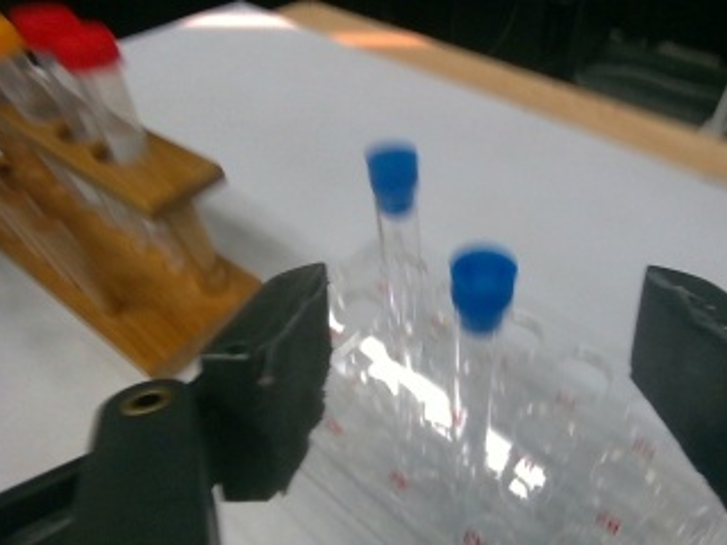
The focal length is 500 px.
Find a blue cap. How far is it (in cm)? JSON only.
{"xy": [482, 266], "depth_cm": 12.0}
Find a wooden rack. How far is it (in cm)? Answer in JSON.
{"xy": [114, 248], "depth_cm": 27.2}
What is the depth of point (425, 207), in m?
0.320
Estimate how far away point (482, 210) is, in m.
0.319
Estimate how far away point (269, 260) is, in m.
0.288
